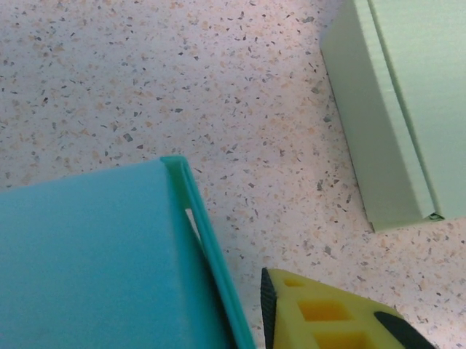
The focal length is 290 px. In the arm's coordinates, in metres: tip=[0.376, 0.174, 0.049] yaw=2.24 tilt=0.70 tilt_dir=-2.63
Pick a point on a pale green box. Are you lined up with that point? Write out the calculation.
Pale green box: at (408, 102)
Spot straight below the gripper: (227, 271)
Offset right in the picture ≈ 0.068 m
Offset up in the picture ≈ 0.067 m
Picture right, in the arm's axes = (cos(yaw), sin(yaw)) = (cos(2.24), sin(2.24)) = (-0.620, 0.784)
Picture up, in the arm's axes = (-sin(yaw), cos(yaw)) = (-0.784, -0.620)
Move = offset right × picture right + offset up × picture up = 0.068 × (-0.620, 0.784) + 0.067 × (-0.784, -0.620) = (-0.095, 0.012) m
Goal = tip + move = (0.376, 0.174) + (-0.095, 0.012) = (0.281, 0.186) m
Distance to move = √((-0.095)² + 0.012²) = 0.096 m
Lined up (within 0.02 m)? 0.096 ≥ 0.02, so no
